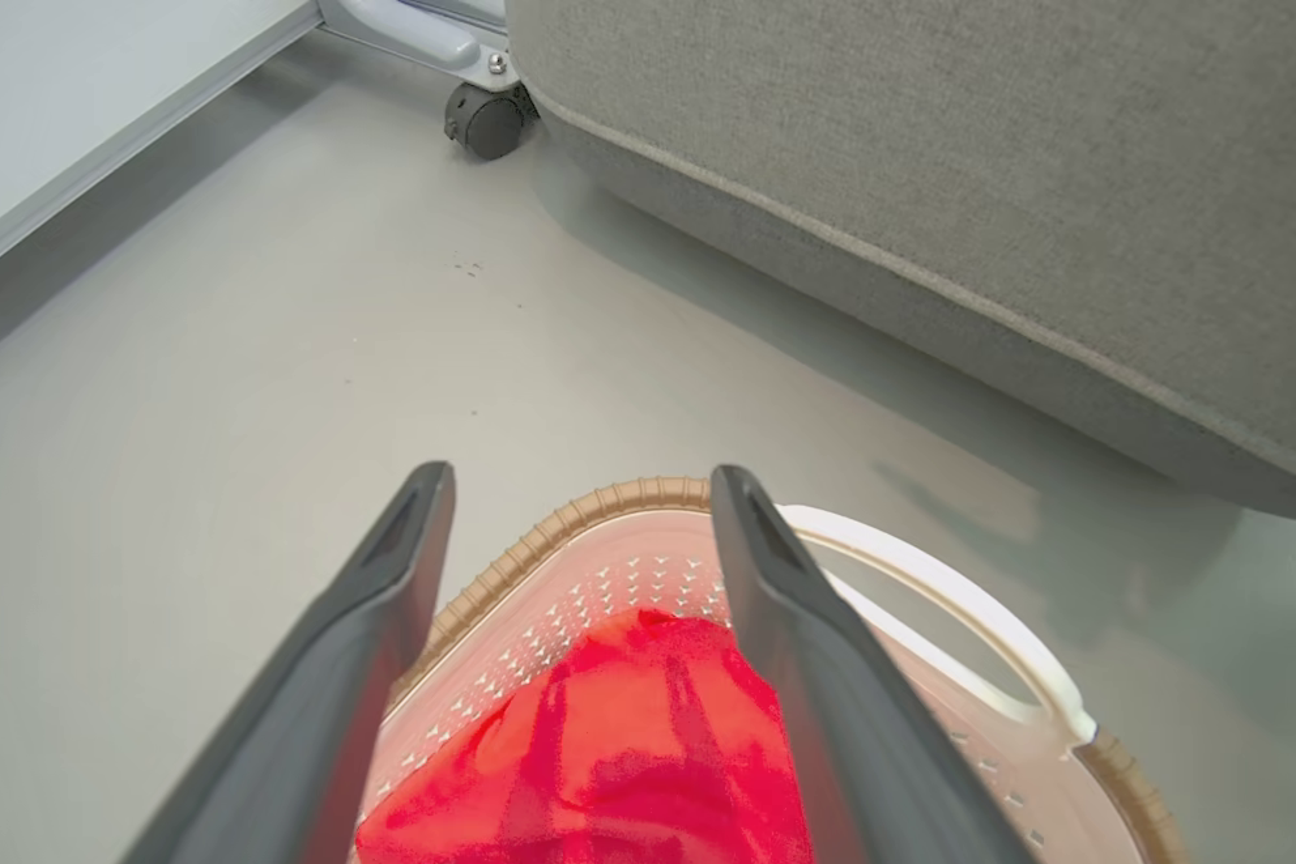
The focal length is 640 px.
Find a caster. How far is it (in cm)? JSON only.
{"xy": [485, 113], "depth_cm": 50.3}
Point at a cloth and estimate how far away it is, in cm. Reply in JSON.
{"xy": [600, 821], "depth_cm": 22.5}
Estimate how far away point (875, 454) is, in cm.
39.7
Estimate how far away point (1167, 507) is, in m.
0.37
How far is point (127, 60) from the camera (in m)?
0.43
